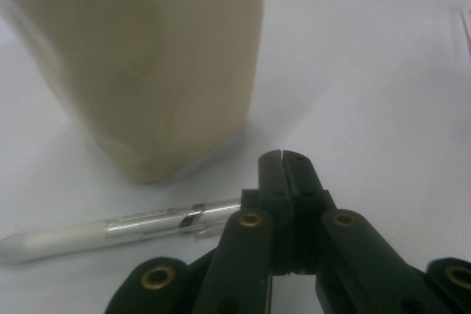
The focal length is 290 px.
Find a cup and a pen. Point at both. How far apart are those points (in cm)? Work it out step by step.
Cup: pixel (147, 62), depth ≈ 8.3 cm
Pen: pixel (202, 217), depth ≈ 13.5 cm
Gap in the image plane ≈ 5.7 cm
Depth gap = 13.5 − 8.3 = 5.2 cm
Distance = √(gap in the image plane² + depth gap²) = √(5.7² + 5.2²) = 7.7 cm
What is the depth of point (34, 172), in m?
0.140
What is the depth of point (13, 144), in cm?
14.6
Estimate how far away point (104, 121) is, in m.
0.098
